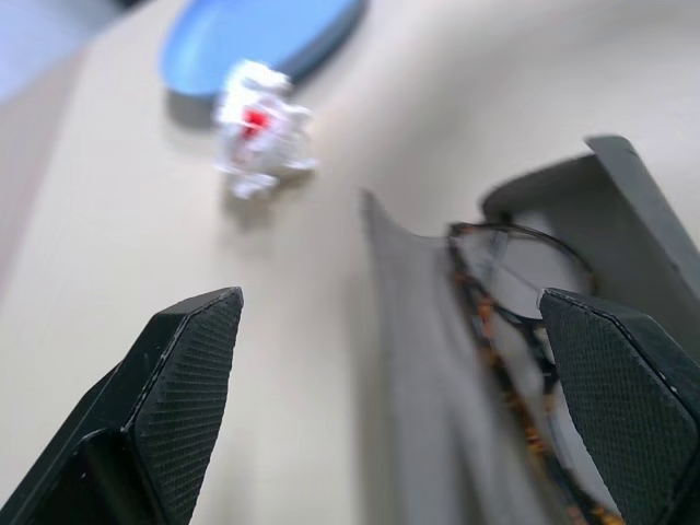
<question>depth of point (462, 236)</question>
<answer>Roughly 18.6 cm.</answer>
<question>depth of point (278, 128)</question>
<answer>Roughly 24.4 cm.</answer>
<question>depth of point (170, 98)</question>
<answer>Roughly 37.0 cm.</answer>
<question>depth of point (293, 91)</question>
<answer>Roughly 29.8 cm.</answer>
